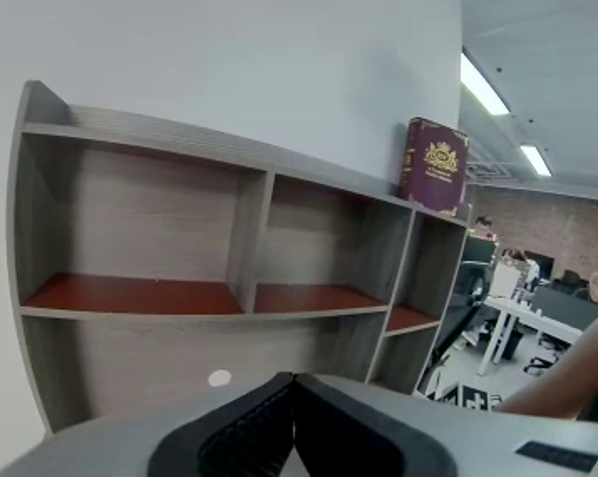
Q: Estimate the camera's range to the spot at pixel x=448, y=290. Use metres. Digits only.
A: 0.64
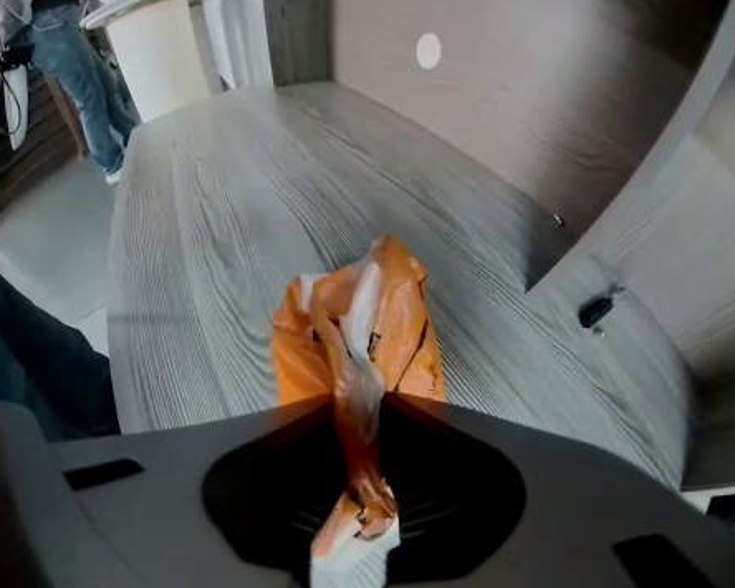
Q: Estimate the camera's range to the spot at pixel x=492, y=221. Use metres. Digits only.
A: 0.23
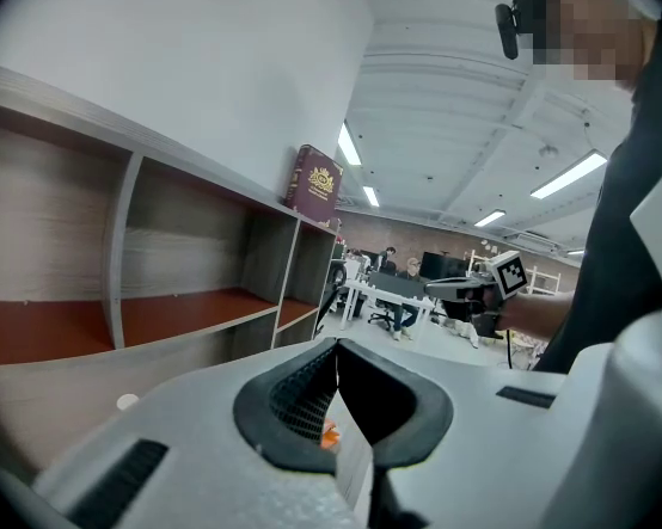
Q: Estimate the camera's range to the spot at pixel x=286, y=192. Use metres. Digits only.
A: 0.51
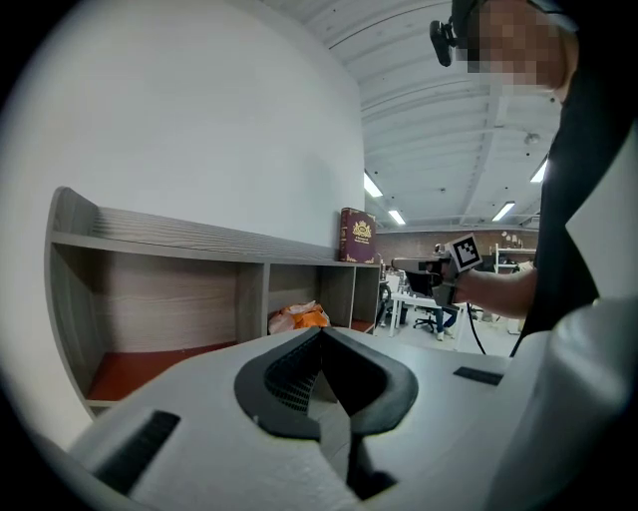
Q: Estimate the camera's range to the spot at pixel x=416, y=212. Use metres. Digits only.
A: 3.78
